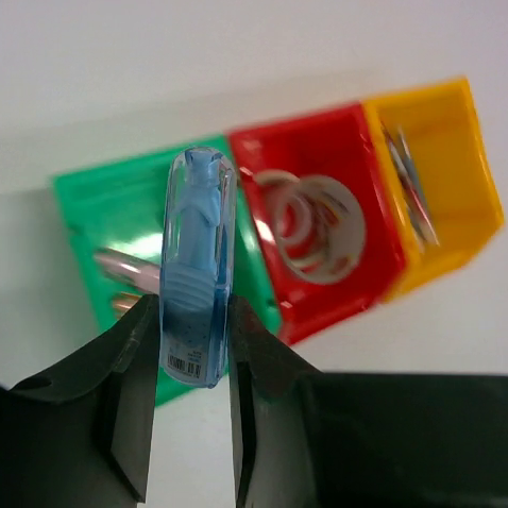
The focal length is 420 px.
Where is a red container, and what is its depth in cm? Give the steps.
Pixel: (327, 144)
Opposite edges: (296, 118), (347, 317)
Span in pixels = √((347 - 296)² + (317 - 118)²) = 205 px
Physical span ≈ 16.5 cm
Depth = focal length × physical span / span in pixels = 420 × 16.5 / 205 = 33.8 cm
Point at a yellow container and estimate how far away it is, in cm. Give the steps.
Pixel: (436, 117)
Opposite edges: (408, 92), (448, 271)
Span in pixels = √((448 - 408)² + (271 - 92)²) = 183 px
Physical span ≈ 16.8 cm
Depth = focal length × physical span / span in pixels = 420 × 16.8 / 183 = 38.6 cm
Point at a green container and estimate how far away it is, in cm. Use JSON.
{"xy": [113, 202], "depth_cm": 32.4}
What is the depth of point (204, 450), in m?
0.353
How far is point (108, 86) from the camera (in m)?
0.326
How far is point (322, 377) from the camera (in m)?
0.036
